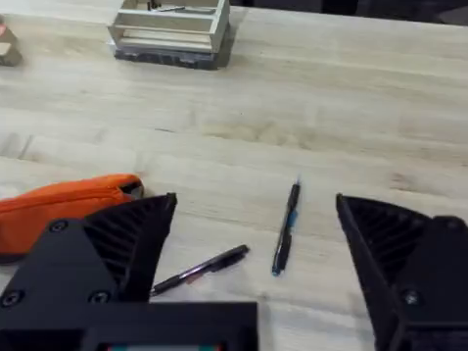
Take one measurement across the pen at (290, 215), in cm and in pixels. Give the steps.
Real size ≈ 14.0 cm
Edges: (276, 276), (299, 181)
Size in the image = sqrt((299 - 276)^2 + (276 - 181)^2) = 98 px
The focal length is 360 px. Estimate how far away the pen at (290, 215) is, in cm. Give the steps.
Depth = focal length * real size / size in the image = 360 * 14.0 / 98 = 51.4 cm
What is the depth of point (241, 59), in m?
0.645
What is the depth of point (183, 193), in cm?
51.9
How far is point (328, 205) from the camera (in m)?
0.500
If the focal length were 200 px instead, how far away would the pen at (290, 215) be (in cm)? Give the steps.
Depth = focal length * real size / size in the image = 200 * 14.0 / 98 = 28.6 cm
